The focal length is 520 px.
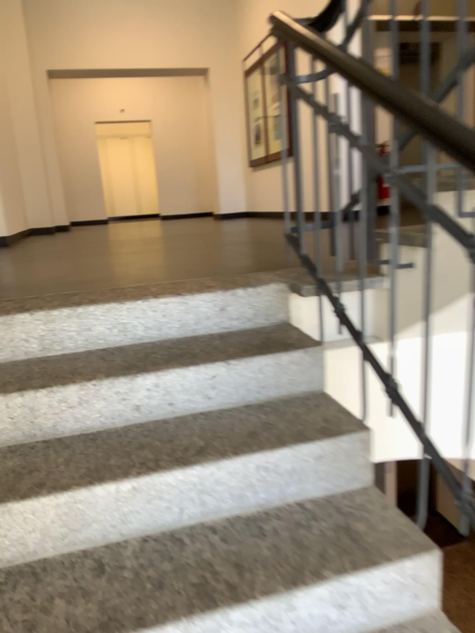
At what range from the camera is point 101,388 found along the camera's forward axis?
1.50m

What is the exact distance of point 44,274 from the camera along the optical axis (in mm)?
2500

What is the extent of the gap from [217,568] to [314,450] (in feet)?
1.27

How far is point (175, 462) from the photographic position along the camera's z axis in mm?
1318

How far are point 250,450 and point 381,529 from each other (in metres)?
0.37

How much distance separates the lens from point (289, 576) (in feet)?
3.68

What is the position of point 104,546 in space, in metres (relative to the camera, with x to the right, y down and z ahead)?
(-0.32, 0.58, 1.27)

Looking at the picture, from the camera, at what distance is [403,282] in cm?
186

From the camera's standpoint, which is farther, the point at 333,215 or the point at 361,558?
the point at 333,215

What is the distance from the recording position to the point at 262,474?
1352mm

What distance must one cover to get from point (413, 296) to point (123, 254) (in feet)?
6.08

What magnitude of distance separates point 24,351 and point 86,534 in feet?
2.27

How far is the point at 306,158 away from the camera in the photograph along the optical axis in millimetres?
1854

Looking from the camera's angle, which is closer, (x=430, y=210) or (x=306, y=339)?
(x=430, y=210)

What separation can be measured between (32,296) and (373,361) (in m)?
1.26

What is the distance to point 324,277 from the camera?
1.82m

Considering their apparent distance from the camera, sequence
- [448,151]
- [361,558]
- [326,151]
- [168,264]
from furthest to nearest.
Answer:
[168,264], [326,151], [361,558], [448,151]

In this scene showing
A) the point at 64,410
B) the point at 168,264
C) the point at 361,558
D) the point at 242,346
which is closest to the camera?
the point at 361,558

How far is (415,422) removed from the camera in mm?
1306

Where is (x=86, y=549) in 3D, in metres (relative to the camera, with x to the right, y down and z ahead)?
(-0.36, 0.58, 1.27)

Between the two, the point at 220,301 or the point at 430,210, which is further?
the point at 220,301

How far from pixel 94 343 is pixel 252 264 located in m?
0.93

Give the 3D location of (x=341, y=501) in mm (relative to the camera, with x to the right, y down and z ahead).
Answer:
(278, 510, 1387)
